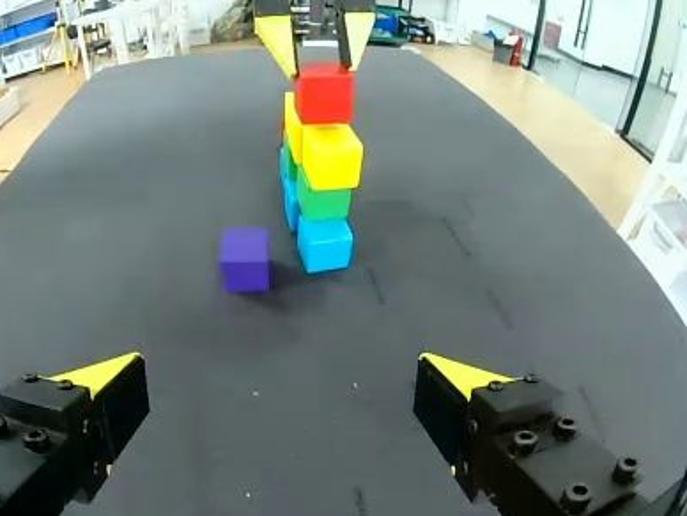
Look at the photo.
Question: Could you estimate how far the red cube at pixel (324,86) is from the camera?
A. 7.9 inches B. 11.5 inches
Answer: A. 7.9 inches

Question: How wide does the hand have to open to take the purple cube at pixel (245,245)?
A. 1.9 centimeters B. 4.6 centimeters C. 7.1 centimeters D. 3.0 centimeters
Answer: D. 3.0 centimeters

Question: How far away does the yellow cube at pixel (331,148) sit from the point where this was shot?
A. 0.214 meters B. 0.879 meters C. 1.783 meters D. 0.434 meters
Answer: A. 0.214 meters

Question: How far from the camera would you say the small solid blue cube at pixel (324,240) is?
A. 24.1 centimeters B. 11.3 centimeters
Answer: A. 24.1 centimeters

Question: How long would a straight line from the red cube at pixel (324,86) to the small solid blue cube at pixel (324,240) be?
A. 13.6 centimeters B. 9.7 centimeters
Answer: B. 9.7 centimeters

